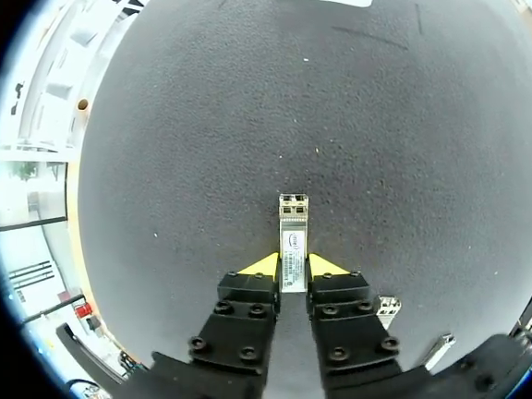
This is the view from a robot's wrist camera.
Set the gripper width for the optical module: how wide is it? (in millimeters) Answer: 15
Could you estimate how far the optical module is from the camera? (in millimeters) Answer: 100
